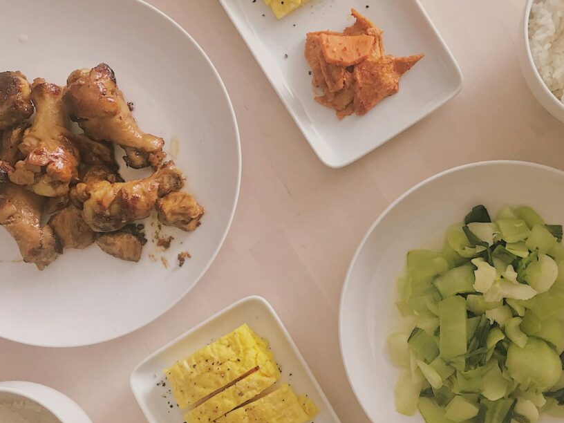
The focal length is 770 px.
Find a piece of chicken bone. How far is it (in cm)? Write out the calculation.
Pixel: (48, 146)
Opposite edges: (48, 83), (48, 196)
Size in pixels = 196 - 83 = 113 px
Physical size ~ 8.7 cm
Distance from the camera = focal length * physical size / size in pixels = 770 * 8.7 / 113 = 59.3 cm
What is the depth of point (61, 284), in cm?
61.9
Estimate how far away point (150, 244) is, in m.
0.618
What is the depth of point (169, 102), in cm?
61.8
